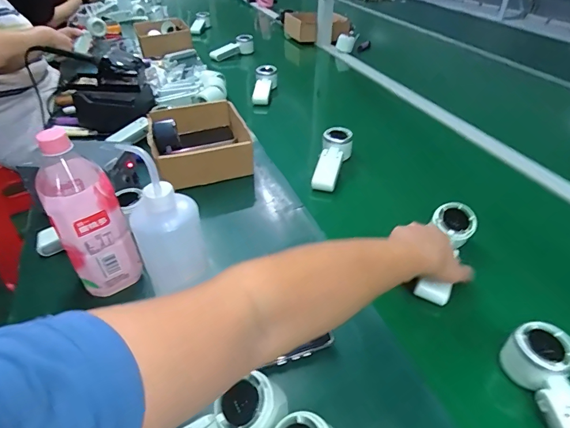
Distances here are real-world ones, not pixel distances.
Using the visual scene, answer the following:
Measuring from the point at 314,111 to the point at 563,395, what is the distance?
1.22 metres

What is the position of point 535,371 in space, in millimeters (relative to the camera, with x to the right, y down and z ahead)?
(258, 162, 400)

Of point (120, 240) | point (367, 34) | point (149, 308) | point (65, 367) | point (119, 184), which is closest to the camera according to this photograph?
point (65, 367)

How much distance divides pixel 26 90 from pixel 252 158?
0.84m

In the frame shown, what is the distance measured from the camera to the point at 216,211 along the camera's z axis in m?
0.65

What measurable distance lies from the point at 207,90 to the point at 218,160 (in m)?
0.32

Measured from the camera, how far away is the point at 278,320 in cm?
27.6

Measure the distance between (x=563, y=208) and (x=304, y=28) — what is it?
0.96 meters

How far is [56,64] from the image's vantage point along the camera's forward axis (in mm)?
1149

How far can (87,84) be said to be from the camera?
86.0cm

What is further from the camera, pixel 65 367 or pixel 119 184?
pixel 119 184

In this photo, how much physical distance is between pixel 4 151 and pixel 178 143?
0.82m

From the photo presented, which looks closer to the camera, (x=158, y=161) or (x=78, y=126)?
(x=158, y=161)

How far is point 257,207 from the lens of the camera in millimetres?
668

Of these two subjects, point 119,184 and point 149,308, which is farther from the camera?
point 119,184

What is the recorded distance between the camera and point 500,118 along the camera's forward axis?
5.996 ft

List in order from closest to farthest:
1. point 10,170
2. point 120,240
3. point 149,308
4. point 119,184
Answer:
point 149,308, point 120,240, point 119,184, point 10,170

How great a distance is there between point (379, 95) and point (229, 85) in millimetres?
503

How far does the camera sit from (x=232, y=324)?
25.4cm

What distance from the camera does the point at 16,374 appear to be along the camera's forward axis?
177 mm

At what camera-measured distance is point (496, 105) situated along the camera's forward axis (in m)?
1.79

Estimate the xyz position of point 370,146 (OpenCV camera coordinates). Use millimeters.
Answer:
(283, -222, 1291)

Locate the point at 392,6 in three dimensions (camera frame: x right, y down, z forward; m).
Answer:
(0.553, -1.066, 1.999)
